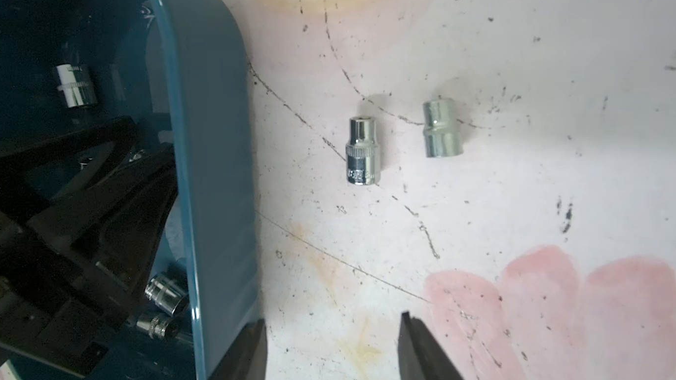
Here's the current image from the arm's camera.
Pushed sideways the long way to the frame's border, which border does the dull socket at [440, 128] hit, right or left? left
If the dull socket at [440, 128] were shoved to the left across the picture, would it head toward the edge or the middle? the middle
